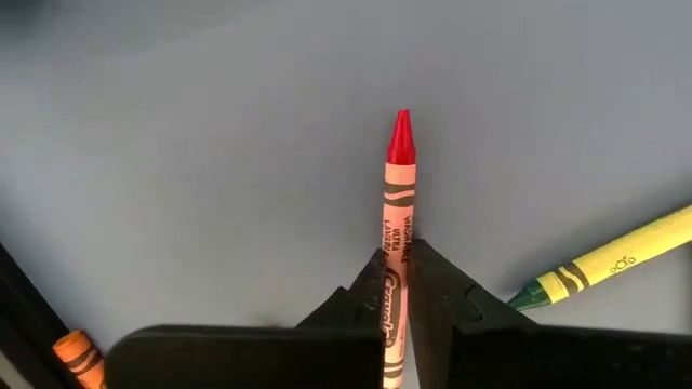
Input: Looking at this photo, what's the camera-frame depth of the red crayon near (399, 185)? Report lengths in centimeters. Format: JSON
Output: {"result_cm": 9.9}
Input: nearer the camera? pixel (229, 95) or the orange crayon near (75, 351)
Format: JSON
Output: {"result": "pixel (229, 95)"}
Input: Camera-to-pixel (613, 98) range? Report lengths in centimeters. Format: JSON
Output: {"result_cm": 9.6}
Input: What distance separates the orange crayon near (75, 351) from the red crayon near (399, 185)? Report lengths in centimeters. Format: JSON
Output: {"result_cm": 12.9}
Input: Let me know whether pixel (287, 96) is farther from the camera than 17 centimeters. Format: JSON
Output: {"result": false}
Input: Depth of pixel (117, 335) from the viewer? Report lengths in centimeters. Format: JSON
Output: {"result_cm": 12.9}
